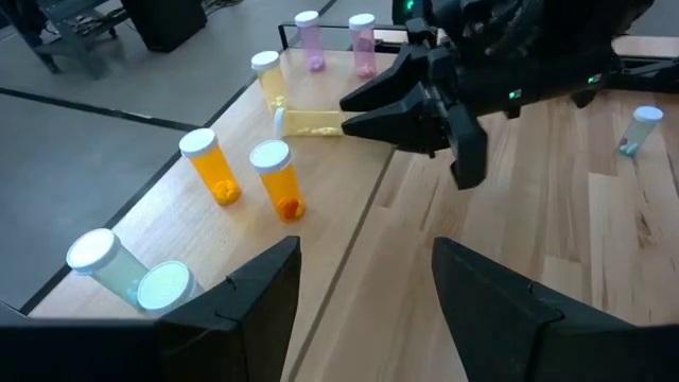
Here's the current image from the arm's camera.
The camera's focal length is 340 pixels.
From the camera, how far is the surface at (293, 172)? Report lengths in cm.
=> Somewhere near 23.9 cm.
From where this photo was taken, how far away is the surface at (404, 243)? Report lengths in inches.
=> It's 15.7 in away.
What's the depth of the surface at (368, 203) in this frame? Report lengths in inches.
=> I'd say 10.4 in.
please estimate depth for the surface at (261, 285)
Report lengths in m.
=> That's 0.071 m.
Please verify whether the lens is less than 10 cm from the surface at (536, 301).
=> Yes.
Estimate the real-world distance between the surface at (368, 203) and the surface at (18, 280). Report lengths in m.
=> Somewhere around 1.934 m.
